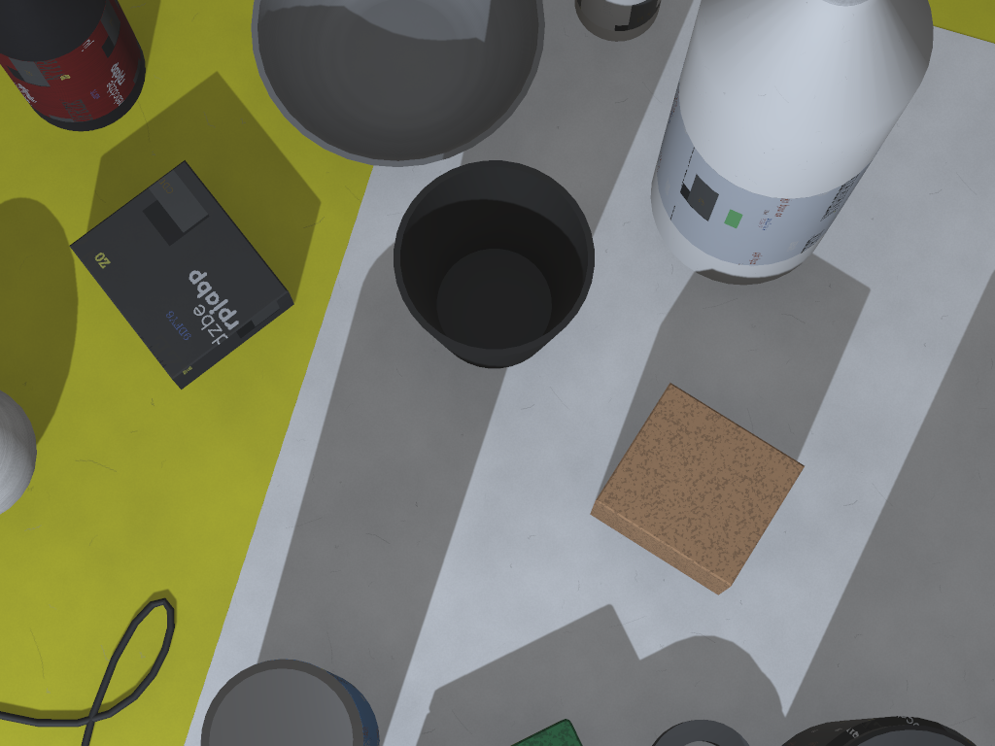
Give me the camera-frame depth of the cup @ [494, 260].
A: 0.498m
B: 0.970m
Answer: B
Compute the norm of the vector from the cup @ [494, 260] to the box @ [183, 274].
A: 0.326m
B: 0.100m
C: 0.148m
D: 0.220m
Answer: C
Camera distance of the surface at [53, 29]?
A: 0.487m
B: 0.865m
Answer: B
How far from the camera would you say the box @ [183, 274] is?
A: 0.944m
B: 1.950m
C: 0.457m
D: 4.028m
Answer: A
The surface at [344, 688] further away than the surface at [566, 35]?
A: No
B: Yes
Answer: A
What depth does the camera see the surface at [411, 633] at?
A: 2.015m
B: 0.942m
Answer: B
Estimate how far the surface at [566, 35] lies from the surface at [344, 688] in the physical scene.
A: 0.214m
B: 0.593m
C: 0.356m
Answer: C
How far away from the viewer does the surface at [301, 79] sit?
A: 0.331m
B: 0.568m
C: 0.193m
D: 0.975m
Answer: D
